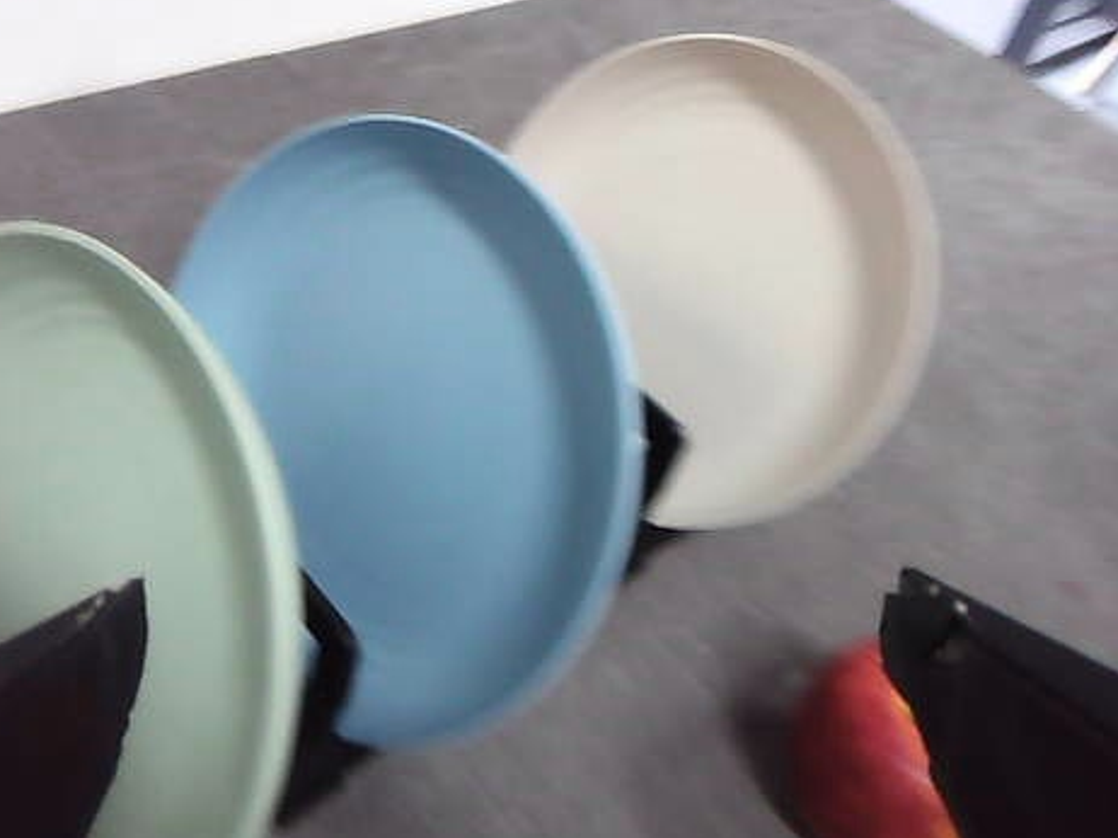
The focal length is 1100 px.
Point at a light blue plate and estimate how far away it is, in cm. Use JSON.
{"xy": [410, 313], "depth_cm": 37.6}
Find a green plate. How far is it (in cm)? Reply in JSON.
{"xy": [37, 442], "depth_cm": 34.4}
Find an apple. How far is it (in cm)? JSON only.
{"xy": [867, 798], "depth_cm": 36.3}
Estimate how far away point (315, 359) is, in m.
0.40
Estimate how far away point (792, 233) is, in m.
0.44
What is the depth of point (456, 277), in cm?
36.2
